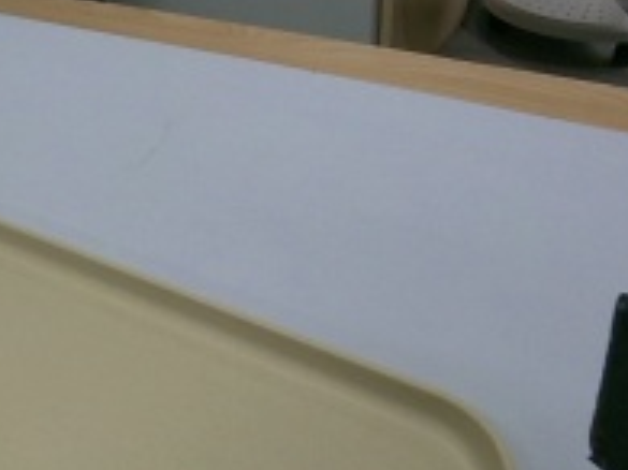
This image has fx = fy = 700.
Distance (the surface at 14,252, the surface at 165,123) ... 13.6 cm.
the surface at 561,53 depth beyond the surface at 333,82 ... 129.8 cm.
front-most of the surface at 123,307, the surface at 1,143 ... The surface at 123,307.
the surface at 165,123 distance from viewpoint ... 41.3 cm.
